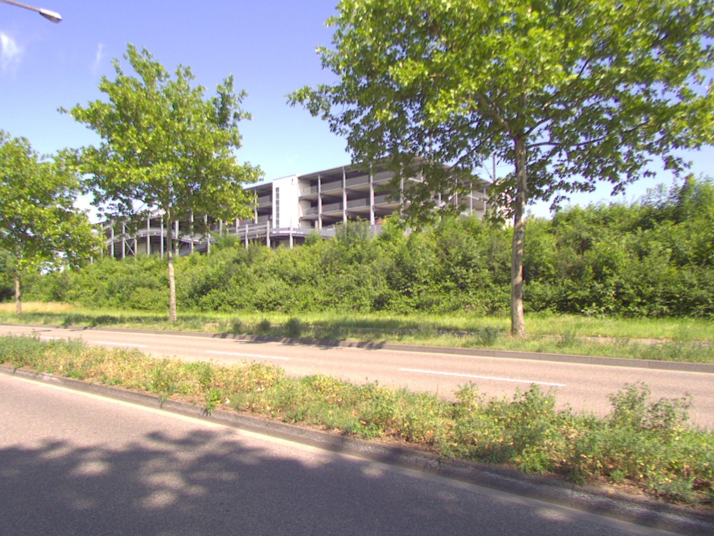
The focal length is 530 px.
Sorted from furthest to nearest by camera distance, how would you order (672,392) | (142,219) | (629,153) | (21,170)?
(21,170) → (142,219) → (629,153) → (672,392)

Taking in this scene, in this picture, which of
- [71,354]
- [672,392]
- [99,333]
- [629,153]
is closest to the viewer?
[672,392]

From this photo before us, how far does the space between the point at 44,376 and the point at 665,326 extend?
19.0 meters

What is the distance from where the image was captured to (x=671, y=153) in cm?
1410

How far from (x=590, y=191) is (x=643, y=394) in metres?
8.34

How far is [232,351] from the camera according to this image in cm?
1425

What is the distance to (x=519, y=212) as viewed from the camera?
1438 centimetres

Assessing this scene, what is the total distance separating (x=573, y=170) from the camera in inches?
587

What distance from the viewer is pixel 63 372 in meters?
8.51

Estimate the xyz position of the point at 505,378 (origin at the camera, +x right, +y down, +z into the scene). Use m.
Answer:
(2.53, 1.85, 9.32)

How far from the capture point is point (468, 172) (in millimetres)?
16212

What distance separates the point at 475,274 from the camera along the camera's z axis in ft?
93.5

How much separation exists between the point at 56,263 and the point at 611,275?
30734mm

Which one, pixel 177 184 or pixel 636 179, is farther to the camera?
pixel 177 184

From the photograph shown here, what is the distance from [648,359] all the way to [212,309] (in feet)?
105

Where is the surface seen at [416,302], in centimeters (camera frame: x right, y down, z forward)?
(313, 186, 2886)

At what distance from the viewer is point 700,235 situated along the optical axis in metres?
24.4

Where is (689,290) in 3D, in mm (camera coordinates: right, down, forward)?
(12211, 854, 20885)

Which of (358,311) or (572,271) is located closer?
(572,271)

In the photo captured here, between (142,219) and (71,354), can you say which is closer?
(71,354)

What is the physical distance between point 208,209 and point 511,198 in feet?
41.3

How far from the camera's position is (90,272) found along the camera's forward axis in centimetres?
6380

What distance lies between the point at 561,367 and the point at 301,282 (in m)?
26.6
